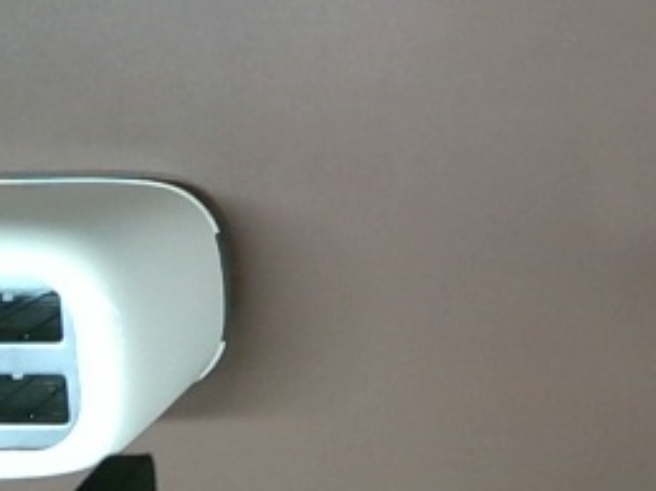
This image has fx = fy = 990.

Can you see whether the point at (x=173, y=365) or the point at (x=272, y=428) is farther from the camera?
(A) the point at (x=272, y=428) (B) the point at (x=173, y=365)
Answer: A
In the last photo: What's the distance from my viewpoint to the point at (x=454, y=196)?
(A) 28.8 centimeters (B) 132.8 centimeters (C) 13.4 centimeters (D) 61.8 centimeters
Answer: D
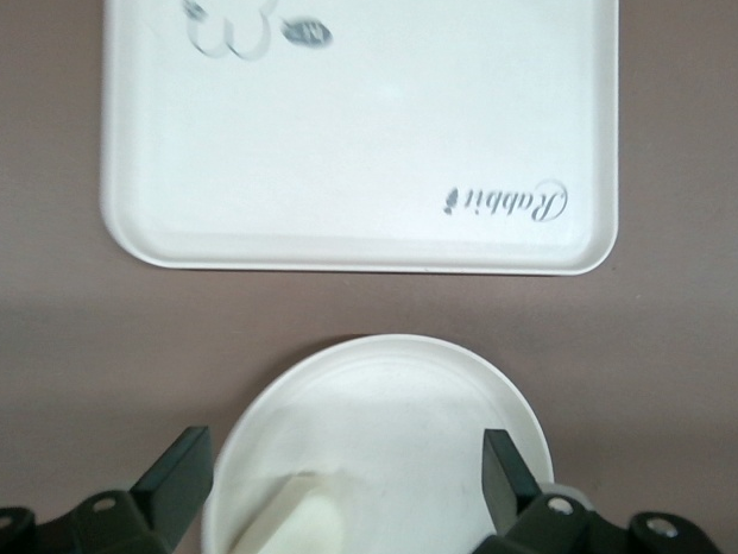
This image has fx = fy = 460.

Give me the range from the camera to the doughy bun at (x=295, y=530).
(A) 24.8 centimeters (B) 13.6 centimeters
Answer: A
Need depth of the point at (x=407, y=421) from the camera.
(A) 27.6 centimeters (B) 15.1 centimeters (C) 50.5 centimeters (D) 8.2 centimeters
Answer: A
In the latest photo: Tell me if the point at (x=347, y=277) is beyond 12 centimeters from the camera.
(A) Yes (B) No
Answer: A
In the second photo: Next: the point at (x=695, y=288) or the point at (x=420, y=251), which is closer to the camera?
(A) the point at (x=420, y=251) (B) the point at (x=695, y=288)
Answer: A
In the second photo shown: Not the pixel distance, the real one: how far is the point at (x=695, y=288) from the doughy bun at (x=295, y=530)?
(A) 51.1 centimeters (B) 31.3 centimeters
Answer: B
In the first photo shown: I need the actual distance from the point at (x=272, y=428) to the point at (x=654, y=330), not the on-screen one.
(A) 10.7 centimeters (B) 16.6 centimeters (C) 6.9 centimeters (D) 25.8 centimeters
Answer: D
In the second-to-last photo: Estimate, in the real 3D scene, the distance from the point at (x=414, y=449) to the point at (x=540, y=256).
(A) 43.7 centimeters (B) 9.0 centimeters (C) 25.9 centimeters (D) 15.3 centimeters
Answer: D
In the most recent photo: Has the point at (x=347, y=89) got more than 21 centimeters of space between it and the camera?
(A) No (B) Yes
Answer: B
